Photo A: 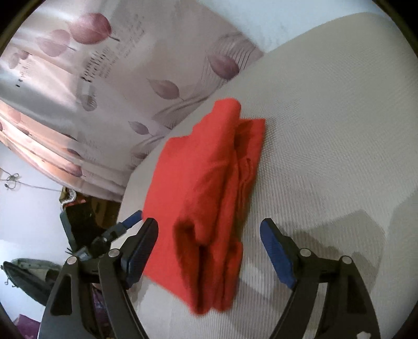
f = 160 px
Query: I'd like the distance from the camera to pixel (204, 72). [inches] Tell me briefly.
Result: The distance between the lens and pixel (204, 72) is 12.8 inches.
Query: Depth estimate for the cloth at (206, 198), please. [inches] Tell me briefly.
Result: The depth at the cloth at (206, 198) is 5.6 inches.
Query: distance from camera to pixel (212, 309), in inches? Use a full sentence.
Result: From the viewpoint of this photo, pixel (212, 309) is 5.2 inches away.
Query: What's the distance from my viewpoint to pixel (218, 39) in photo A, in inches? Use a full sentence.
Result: The depth at pixel (218, 39) in photo A is 9.6 inches.
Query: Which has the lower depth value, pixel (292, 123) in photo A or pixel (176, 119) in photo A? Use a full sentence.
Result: Checking pixel (292, 123) in photo A against pixel (176, 119) in photo A, the one with less depth is pixel (292, 123) in photo A.
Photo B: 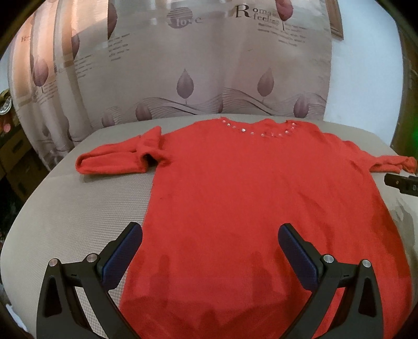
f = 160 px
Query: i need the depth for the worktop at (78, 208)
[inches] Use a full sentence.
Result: From where the picture was taken, the worktop at (78, 208) is about 7.5 inches away.
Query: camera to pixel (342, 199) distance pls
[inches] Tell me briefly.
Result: The distance from the camera to pixel (342, 199) is 6.6 inches.
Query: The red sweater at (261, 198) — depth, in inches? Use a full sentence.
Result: The depth at the red sweater at (261, 198) is 7.4 inches.
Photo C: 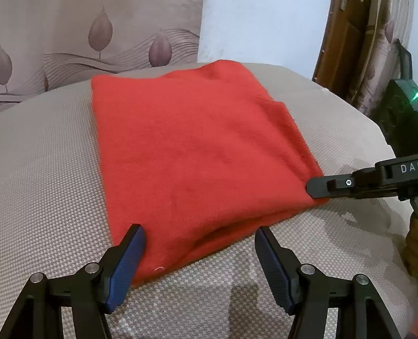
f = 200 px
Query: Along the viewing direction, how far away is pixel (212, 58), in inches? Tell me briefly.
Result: The camera sees pixel (212, 58) at a depth of 19.0 inches.
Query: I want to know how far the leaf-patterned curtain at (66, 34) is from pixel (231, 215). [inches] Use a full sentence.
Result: A straight line from the leaf-patterned curtain at (66, 34) to pixel (231, 215) would be 16.5 inches long.
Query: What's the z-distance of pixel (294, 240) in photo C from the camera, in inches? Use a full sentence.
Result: Pixel (294, 240) in photo C is at a depth of 5.7 inches.
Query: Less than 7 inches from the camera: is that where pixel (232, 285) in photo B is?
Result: Yes
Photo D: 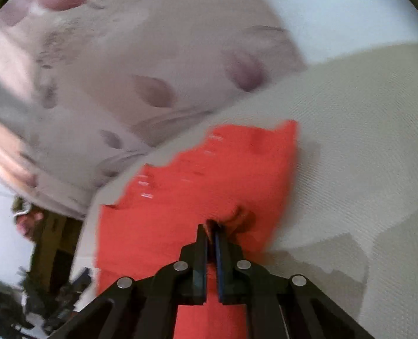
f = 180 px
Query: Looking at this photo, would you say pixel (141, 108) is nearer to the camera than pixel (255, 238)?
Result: No
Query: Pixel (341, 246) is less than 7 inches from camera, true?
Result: Yes
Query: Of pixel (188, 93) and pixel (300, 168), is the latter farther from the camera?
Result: No
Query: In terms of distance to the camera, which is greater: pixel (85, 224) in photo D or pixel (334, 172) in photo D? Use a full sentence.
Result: Comparing how far pixel (85, 224) in photo D and pixel (334, 172) in photo D are from the camera, the farther is pixel (85, 224) in photo D.
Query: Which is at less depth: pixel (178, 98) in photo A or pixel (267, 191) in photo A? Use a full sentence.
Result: Between pixel (178, 98) in photo A and pixel (267, 191) in photo A, the one more in the foreground is pixel (267, 191) in photo A.
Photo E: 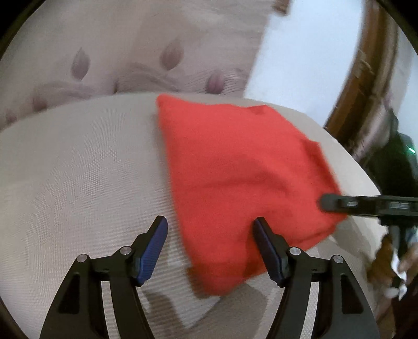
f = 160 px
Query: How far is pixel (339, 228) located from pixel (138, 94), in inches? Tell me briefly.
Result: As the crow flies, pixel (339, 228) to pixel (138, 94) is 18.7 inches.
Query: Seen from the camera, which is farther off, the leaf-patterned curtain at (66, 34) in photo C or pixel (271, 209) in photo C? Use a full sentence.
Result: Of the leaf-patterned curtain at (66, 34) in photo C and pixel (271, 209) in photo C, the more remote from the camera is the leaf-patterned curtain at (66, 34) in photo C.
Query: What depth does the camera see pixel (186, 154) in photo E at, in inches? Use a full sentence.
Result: From the lens, pixel (186, 154) in photo E is about 5.8 inches away.
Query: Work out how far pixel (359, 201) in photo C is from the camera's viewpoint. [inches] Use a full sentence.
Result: Seen from the camera, pixel (359, 201) in photo C lies at a depth of 7.4 inches.
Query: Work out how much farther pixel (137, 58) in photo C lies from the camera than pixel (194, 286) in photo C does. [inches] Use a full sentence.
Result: With pixel (194, 286) in photo C set to zero depth, pixel (137, 58) in photo C sits at 10.8 inches.
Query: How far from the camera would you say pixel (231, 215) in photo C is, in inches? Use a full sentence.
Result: The distance between the lens and pixel (231, 215) in photo C is 5.1 inches.
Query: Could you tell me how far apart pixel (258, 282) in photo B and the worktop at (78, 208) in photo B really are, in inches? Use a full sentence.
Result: As the crow flies, pixel (258, 282) in photo B to the worktop at (78, 208) in photo B is 10.5 inches.
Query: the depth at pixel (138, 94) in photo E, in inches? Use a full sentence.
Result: The estimated depth of pixel (138, 94) in photo E from the camera is 12.6 inches.
